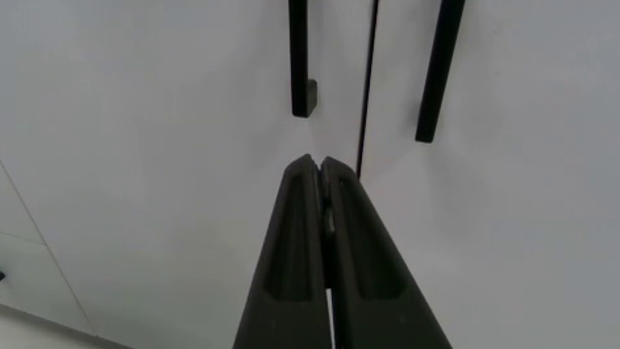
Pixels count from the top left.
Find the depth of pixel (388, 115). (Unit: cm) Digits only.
28.1
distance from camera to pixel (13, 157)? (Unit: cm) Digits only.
44.2
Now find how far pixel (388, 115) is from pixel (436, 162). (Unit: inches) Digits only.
1.8
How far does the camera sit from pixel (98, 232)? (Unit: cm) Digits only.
48.0
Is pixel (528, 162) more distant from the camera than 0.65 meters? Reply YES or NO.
NO
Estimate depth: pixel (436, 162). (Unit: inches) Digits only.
11.5
